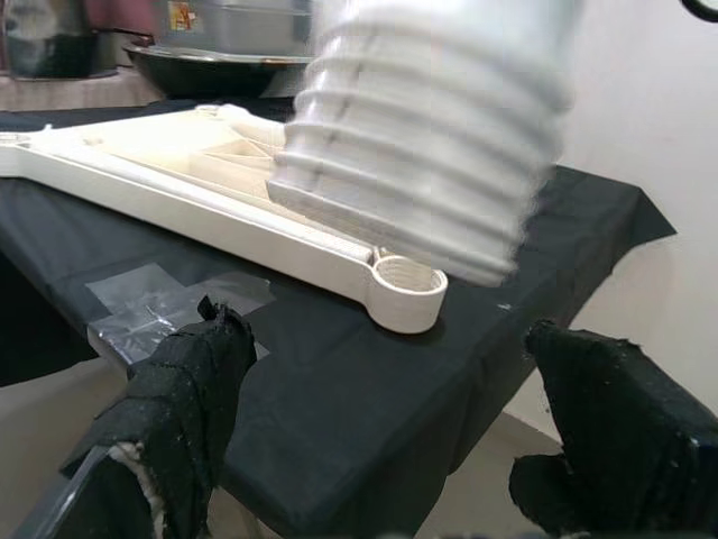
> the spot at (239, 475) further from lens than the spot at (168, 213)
no
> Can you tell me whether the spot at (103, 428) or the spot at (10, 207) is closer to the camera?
The spot at (103, 428), I think.
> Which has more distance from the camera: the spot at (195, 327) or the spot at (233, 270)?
The spot at (233, 270) is the more distant one.
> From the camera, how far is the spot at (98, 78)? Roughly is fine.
I'd estimate 100cm.
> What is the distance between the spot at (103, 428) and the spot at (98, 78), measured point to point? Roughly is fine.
~118cm
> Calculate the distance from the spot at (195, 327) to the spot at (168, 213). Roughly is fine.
Somewhere around 35cm.
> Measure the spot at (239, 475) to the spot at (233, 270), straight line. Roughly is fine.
Around 19cm, point to point.
